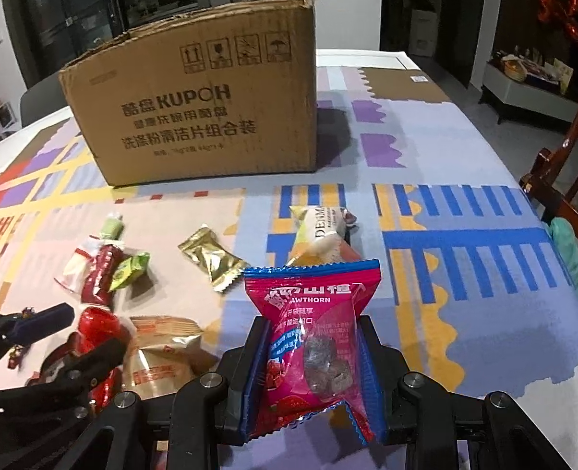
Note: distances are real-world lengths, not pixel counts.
est. distance the spot at (364, 54) to the spot at (519, 250) ... 533 mm
the spot at (519, 250) camera range ... 190 mm
the spot at (364, 54) distance from lens ... 538 mm
the spot at (200, 115) depth estimate ... 218 mm
the spot at (189, 18) camera depth ... 257 mm
closer to camera (the spot at (164, 29) vs the spot at (446, 196)) ... the spot at (164, 29)
